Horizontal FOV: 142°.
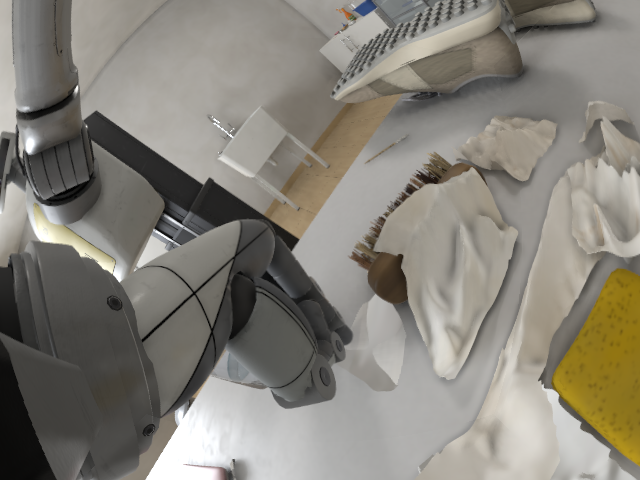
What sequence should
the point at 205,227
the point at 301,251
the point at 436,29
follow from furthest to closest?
the point at 205,227 > the point at 301,251 > the point at 436,29

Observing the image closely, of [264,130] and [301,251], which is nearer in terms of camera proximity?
[301,251]

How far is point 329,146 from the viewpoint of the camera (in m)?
2.674

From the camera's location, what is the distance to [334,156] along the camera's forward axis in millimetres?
2428

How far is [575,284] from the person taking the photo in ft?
0.286

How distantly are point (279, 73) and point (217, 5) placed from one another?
1.166 metres

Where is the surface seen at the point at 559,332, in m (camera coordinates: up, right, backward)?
(-0.049, 0.126, -0.087)

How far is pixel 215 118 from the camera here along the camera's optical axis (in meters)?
2.073

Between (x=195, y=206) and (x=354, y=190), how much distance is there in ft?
1.257

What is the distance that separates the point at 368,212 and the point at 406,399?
0.603 ft

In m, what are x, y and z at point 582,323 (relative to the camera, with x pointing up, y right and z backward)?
(-0.043, 0.136, -0.078)

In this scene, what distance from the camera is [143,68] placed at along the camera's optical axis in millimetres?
1768

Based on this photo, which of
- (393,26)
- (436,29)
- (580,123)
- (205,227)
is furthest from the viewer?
(393,26)

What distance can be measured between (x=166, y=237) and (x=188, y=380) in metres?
0.657

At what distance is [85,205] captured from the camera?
293 mm

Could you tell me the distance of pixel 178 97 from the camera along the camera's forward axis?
2050 millimetres

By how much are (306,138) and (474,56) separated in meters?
2.801

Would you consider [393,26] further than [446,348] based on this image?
Yes

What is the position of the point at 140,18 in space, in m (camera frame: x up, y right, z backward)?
(2.260, -1.832, -1.453)

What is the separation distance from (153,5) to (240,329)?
3271mm

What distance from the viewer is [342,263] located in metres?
0.254

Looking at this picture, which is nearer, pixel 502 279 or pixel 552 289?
pixel 552 289

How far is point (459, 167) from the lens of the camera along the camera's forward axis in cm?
14.6
